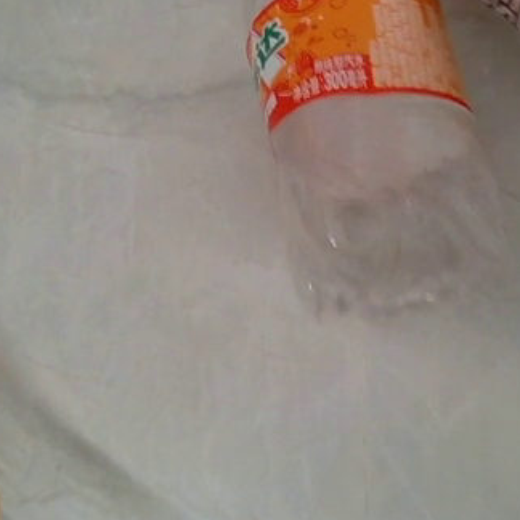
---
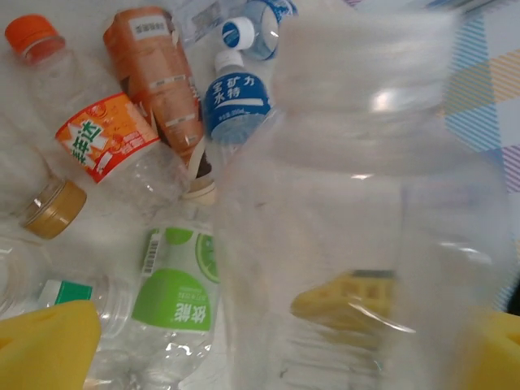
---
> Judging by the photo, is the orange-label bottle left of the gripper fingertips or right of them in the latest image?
left
